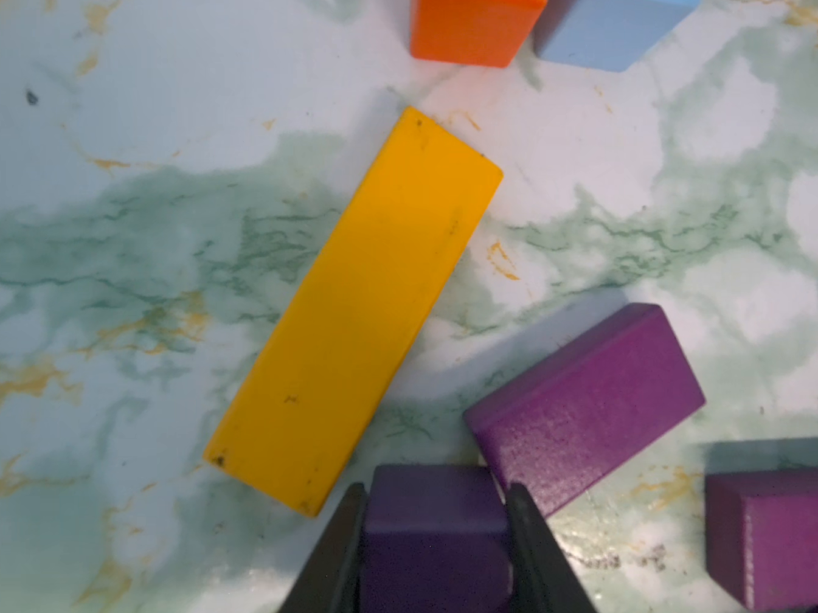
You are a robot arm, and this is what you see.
Q: Reading the image from right to left, which do you come to first, the purple bar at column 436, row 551 or the purple block at column 614, row 389?
A: the purple block
Q: Where would you grab the purple block at column 614, row 389, its right or left side, to pull it out toward the nearest side edge of the image?
A: right
Q: If a depth cutoff kept only the closer of the purple block at column 614, row 389 and the purple bar, would the purple block at column 614, row 389 be cut out?
A: yes
Q: If the items were numbered upward starting from the bottom of the picture, which of the purple bar or the purple block at column 614, row 389 gets the smaller number?
A: the purple bar
